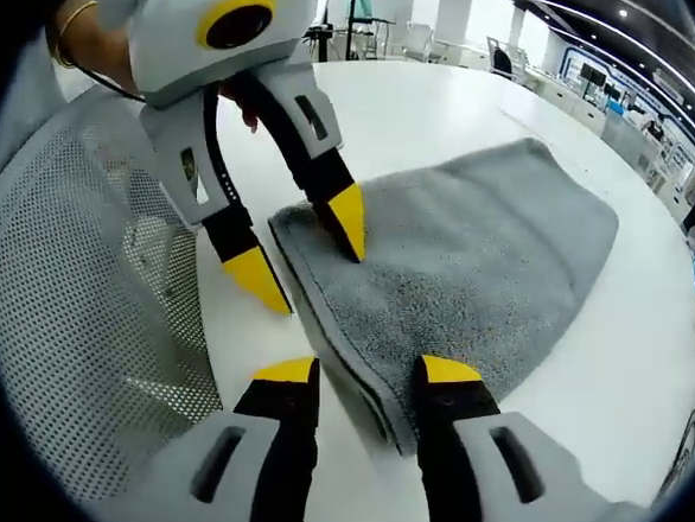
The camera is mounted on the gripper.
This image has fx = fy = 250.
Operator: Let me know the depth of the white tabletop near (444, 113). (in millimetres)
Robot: 332 mm
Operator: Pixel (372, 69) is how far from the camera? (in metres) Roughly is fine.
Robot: 0.51 m
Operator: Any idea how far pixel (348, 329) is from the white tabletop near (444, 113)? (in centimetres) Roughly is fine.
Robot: 37 cm
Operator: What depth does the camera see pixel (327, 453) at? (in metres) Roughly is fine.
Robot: 0.10 m
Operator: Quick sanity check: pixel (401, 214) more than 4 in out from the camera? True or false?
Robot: true
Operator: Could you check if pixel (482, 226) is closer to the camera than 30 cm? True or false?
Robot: true
